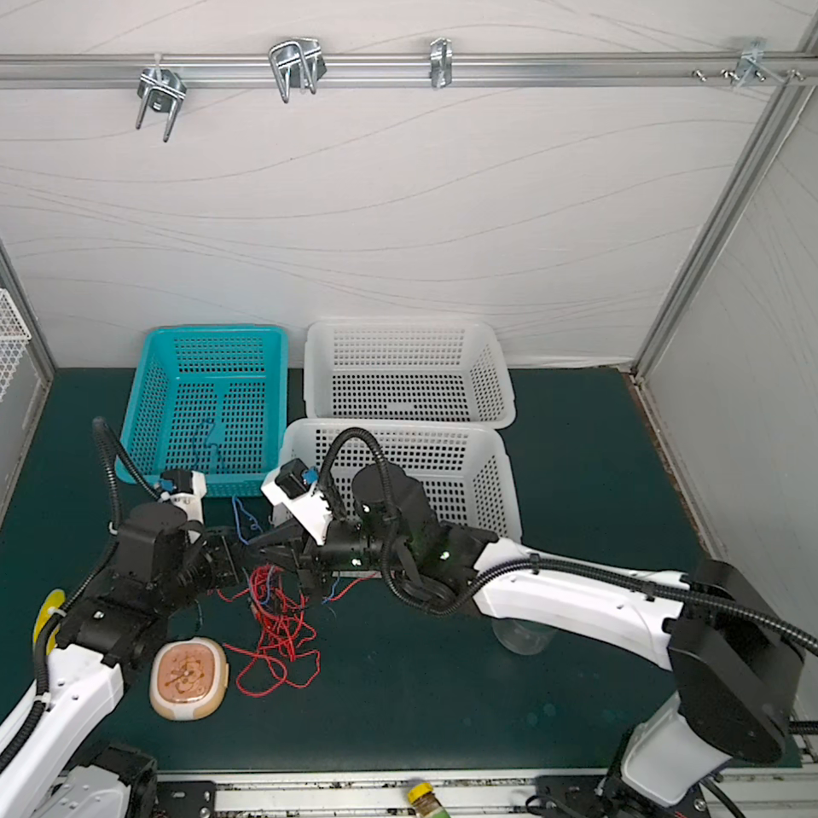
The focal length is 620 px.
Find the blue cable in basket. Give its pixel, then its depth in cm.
(227, 436), 113.4 cm
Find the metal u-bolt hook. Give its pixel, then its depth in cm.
(162, 88), 83.4 cm
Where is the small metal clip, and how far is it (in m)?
(441, 67), 0.802 m
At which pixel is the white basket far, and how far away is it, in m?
(444, 372), 1.233 m
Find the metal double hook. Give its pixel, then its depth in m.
(298, 59), 0.775 m
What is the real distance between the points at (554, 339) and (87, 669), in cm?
97.7
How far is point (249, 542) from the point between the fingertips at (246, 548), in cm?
1.3
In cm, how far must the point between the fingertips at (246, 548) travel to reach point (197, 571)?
7.1
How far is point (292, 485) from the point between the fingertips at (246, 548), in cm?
13.2
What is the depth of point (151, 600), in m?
0.61
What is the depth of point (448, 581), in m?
0.60
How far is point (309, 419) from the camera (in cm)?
104.1
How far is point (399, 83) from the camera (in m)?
0.81
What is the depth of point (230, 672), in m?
0.85
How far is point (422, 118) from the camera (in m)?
0.88
